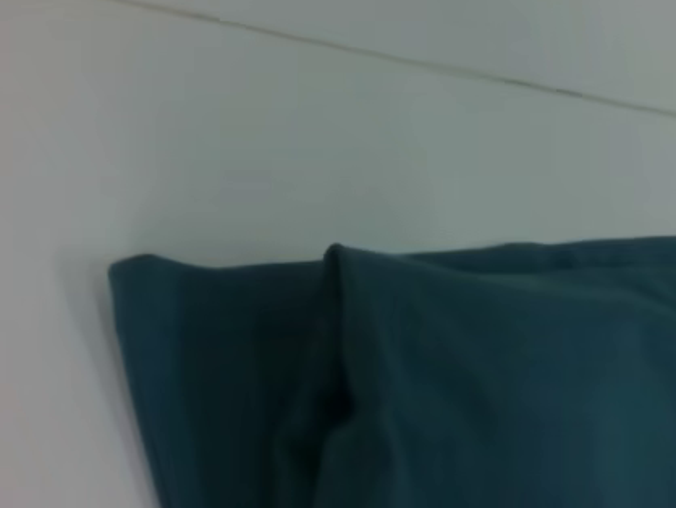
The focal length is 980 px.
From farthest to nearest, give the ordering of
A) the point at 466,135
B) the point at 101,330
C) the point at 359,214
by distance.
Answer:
the point at 466,135 > the point at 359,214 > the point at 101,330

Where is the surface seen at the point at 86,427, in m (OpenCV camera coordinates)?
(-0.064, 0.044, 0.249)

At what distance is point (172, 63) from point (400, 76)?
0.102 m

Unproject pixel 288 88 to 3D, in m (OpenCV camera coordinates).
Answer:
(-0.018, -0.061, 0.362)

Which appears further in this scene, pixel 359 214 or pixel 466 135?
pixel 466 135

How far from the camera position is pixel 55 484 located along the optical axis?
237mm

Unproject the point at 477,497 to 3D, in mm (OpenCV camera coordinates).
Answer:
(40, 71, 287)

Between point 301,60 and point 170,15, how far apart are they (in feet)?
0.172

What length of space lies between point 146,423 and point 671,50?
387mm

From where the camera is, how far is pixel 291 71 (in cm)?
36.8

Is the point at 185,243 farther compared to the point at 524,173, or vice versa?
the point at 524,173

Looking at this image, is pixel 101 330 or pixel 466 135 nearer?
pixel 101 330

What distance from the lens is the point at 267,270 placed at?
30.2 centimetres

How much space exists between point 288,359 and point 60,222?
77 mm

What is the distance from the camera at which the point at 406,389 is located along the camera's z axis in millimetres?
296

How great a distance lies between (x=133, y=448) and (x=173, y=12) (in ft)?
0.563

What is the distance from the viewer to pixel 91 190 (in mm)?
292

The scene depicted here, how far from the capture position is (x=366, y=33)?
405 millimetres

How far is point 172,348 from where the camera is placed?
271mm

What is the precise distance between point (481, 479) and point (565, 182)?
163 mm

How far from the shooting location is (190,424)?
261mm

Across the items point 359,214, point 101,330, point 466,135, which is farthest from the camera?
point 466,135

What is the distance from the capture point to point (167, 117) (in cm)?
32.3
